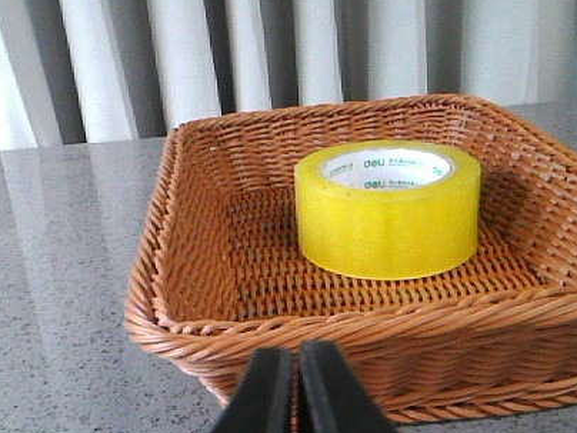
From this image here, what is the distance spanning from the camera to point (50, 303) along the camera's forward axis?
417 millimetres

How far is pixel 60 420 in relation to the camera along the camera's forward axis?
312 mm

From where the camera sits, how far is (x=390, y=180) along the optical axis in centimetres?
45.8

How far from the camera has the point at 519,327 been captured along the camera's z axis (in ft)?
0.798

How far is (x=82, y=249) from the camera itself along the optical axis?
488 mm

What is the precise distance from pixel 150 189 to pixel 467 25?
0.380m

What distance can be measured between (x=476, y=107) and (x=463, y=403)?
29.0 centimetres

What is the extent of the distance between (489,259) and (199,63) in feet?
1.420

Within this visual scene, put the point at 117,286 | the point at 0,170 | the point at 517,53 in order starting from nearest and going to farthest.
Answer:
1. the point at 117,286
2. the point at 0,170
3. the point at 517,53

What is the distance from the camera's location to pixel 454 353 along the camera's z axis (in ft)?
0.848

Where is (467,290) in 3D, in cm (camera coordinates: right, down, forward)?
(9.5, 4.0, 37.1)

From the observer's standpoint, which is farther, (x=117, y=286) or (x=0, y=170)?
(x=0, y=170)

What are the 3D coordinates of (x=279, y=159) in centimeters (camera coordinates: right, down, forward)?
(-0.7, -4.4, 54.1)

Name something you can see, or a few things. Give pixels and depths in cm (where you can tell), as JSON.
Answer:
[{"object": "brown basket", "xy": [207, 316]}, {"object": "tape", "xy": [386, 207], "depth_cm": 36.9}]

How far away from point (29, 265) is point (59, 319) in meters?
0.088

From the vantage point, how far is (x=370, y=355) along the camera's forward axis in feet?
0.809

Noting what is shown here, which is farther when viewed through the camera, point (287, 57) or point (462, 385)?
point (287, 57)

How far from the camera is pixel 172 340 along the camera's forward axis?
0.236 m
